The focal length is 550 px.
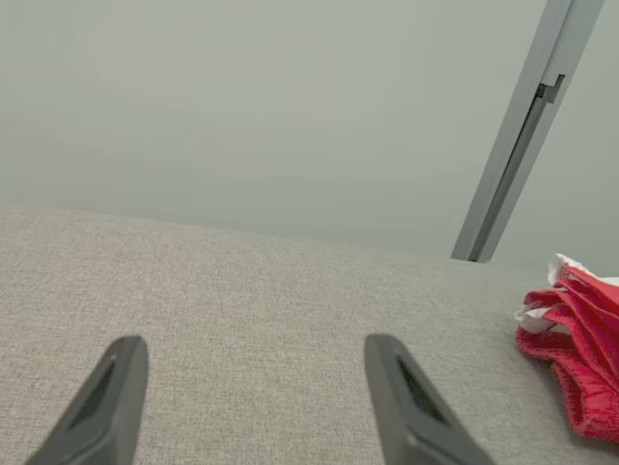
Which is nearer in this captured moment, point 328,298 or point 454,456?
point 454,456

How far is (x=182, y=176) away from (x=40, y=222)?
30.9 centimetres

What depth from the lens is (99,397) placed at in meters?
0.08

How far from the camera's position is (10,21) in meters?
0.62

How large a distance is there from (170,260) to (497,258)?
1.927 ft

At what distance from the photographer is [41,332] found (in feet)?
0.90

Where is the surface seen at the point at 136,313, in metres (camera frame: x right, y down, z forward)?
(-0.100, 0.046, 0.305)

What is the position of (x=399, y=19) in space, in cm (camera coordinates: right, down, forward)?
(9.9, -24.1, 67.4)

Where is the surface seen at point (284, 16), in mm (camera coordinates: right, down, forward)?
(-31, -243, 657)

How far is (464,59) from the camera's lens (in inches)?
27.61

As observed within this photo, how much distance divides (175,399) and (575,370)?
0.20 metres

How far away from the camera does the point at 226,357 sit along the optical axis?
28.3 cm

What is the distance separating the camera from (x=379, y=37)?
0.68 m

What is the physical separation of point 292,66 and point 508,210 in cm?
36.5

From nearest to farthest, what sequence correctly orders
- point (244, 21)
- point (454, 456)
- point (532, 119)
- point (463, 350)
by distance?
point (454, 456) < point (463, 350) < point (244, 21) < point (532, 119)

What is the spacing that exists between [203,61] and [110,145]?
0.15 metres

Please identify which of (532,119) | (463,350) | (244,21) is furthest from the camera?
(532,119)

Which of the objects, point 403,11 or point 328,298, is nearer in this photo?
point 328,298

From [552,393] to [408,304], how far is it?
10.6 centimetres

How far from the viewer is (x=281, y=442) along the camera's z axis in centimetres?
23.5

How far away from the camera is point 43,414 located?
8.83 inches

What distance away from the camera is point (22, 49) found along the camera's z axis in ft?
2.08

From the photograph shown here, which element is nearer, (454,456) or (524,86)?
(454,456)
